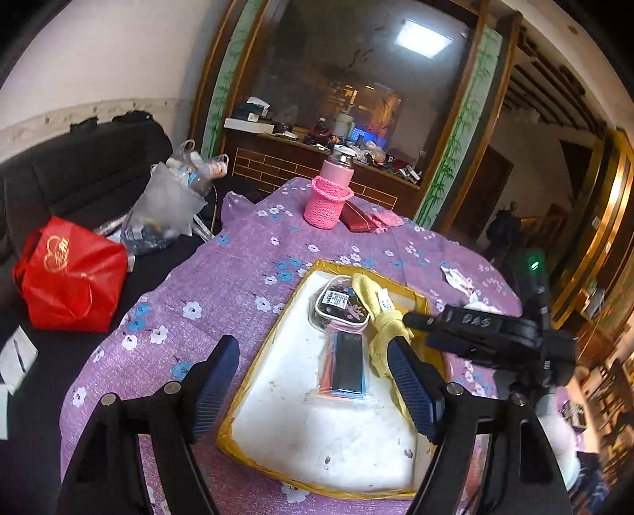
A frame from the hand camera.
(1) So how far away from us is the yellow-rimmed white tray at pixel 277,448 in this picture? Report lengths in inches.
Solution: 6.4 in.
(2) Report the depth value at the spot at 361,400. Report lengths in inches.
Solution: Around 8.7 in.
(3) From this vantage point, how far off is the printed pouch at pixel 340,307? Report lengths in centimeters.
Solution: Around 28.7 cm.
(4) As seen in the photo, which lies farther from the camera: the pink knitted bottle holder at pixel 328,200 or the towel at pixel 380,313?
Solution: The pink knitted bottle holder, by depth.
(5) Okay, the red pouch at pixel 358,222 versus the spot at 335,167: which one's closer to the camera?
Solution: The nearer one is the spot at 335,167.
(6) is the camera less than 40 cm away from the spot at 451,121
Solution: No.
